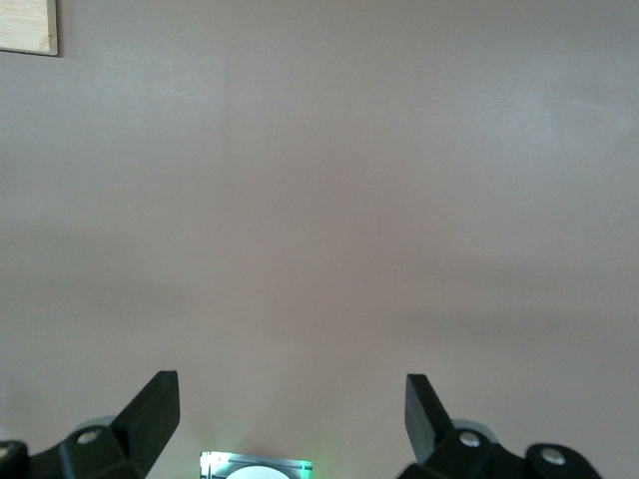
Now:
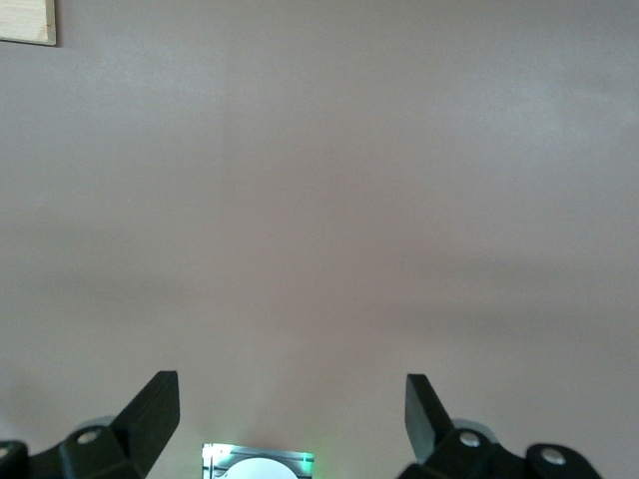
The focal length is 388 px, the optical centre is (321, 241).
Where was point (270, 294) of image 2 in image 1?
[268, 301]
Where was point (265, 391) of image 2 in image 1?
[263, 398]
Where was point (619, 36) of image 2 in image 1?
[611, 47]
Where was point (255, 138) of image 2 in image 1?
[253, 146]
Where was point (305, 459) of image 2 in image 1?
[303, 467]
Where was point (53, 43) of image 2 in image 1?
[54, 53]
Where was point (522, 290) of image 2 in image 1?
[519, 297]
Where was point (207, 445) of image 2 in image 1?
[205, 453]
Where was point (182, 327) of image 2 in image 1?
[180, 334]
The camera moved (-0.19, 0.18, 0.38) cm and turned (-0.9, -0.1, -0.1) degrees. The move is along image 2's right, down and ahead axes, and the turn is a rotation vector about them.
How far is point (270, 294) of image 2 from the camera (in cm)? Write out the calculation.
Same point in image 1: (268, 301)
Lens distortion: small
Corrected for the turn = (268, 301) rotated by (0.9, 0.1, 0.1) degrees = (269, 295)
Parallax in x = 269 - 270 = -1 px, too small to triangulate
Estimated depth ≈ 61.0 cm
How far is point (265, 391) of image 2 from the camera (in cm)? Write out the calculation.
Same point in image 1: (263, 398)
Lens distortion: small
Corrected for the turn = (263, 398) rotated by (0.9, 0.1, 0.1) degrees = (264, 391)
Parallax in x = 264 - 265 = -1 px, too small to triangulate
Estimated depth ≈ 65.2 cm
